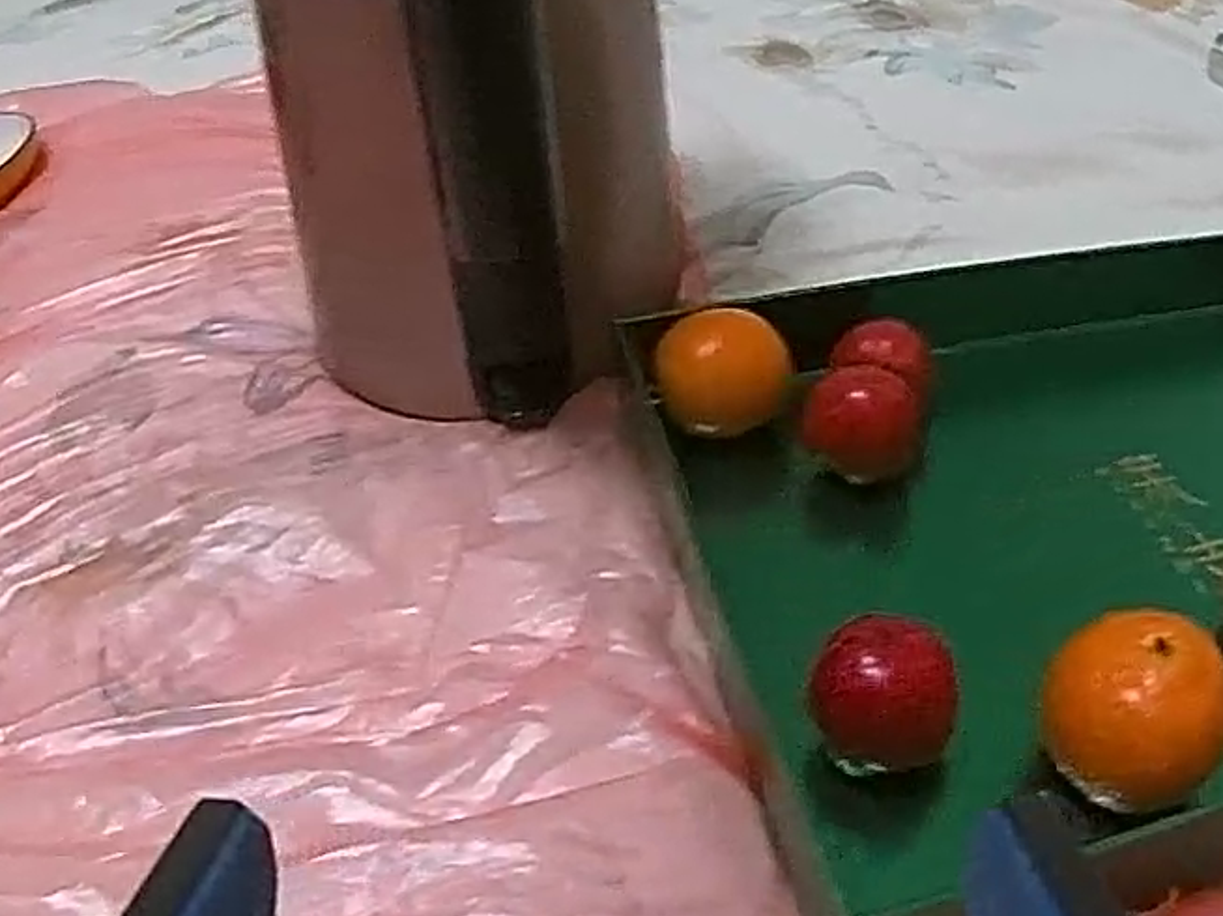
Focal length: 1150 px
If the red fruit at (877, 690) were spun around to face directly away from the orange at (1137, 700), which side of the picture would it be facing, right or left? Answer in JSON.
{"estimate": "left"}
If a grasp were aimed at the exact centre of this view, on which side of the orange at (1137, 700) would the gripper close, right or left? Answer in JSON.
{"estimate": "left"}
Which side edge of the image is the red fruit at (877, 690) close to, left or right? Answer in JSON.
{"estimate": "right"}
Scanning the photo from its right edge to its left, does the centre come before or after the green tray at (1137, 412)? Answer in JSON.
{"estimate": "after"}
